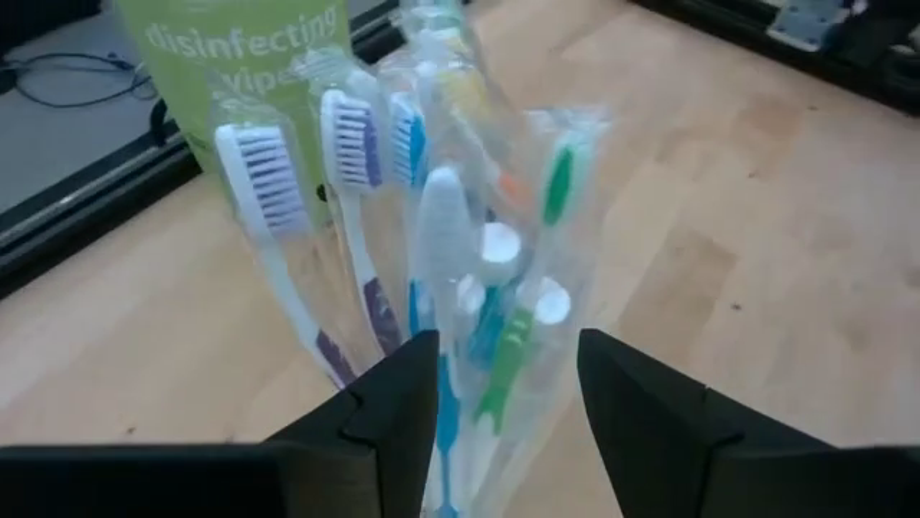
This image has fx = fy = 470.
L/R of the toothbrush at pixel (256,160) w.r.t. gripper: Left
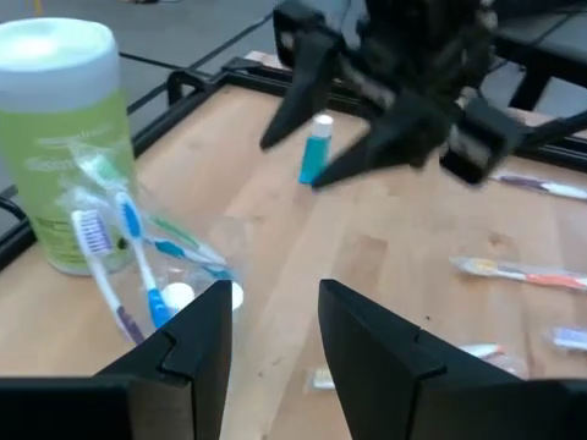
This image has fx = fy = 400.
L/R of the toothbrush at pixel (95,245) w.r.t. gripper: Left
